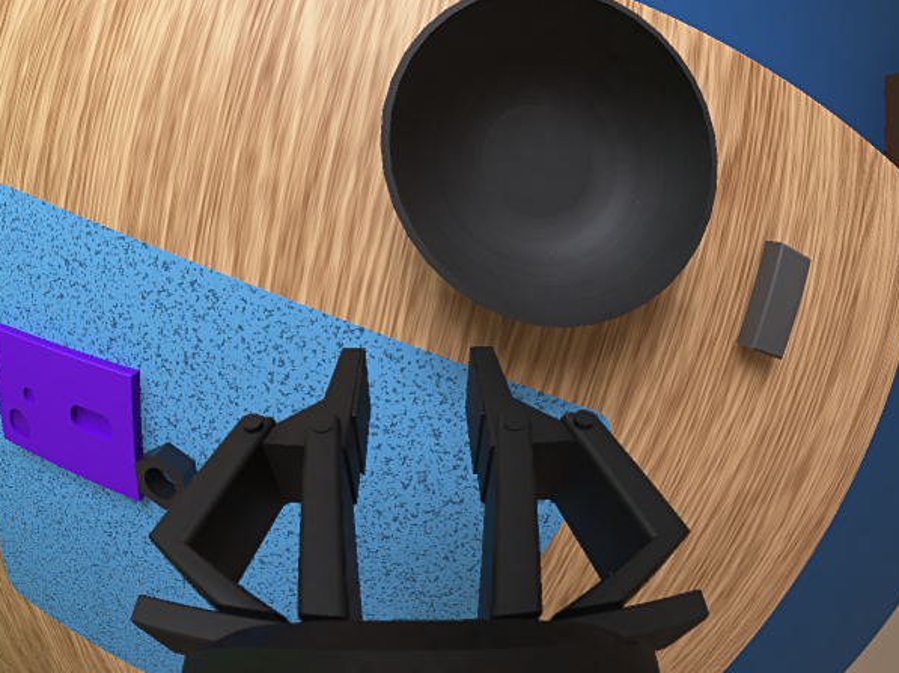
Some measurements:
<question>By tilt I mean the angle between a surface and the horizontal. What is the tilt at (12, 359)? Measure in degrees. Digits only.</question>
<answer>0</answer>
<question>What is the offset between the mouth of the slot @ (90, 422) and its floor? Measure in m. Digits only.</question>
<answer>0.006</answer>
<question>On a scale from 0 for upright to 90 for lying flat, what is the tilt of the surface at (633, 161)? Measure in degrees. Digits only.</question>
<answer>52</answer>
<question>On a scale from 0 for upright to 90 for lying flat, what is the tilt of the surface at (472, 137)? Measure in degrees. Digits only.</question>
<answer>85</answer>
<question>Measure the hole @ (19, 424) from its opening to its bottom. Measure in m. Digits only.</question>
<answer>0.003</answer>
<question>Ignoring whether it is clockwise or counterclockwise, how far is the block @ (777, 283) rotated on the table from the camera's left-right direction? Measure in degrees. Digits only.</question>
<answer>74</answer>
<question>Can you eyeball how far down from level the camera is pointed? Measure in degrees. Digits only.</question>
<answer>75</answer>
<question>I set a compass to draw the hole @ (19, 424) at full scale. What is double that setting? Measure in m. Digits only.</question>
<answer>0.023</answer>
